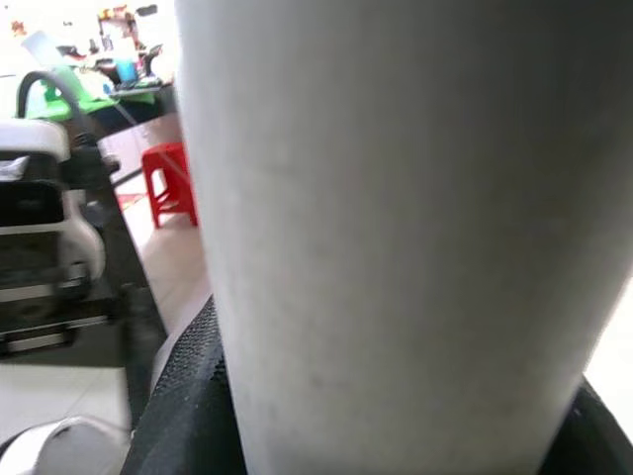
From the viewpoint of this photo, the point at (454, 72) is 4.1 centimetres away.
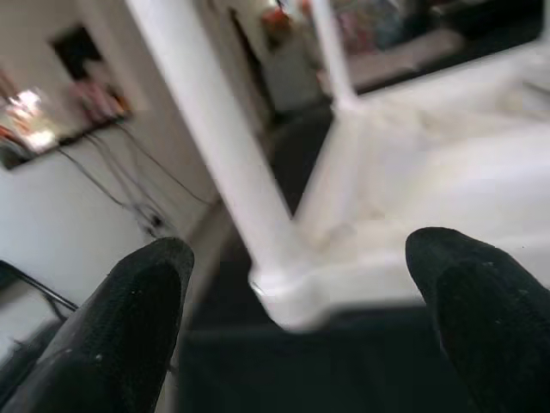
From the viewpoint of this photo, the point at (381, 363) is 24.3 centimetres away.
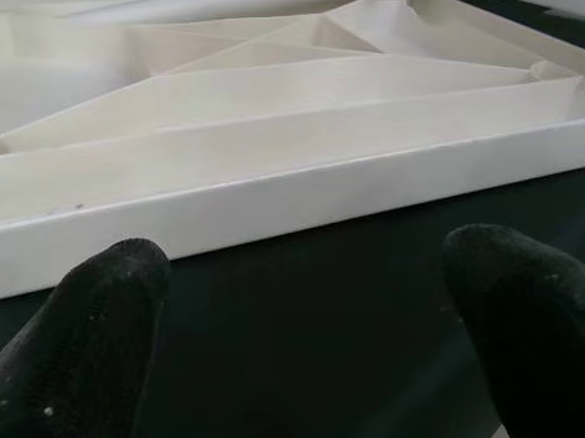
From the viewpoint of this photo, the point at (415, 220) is 22.7 centimetres away.
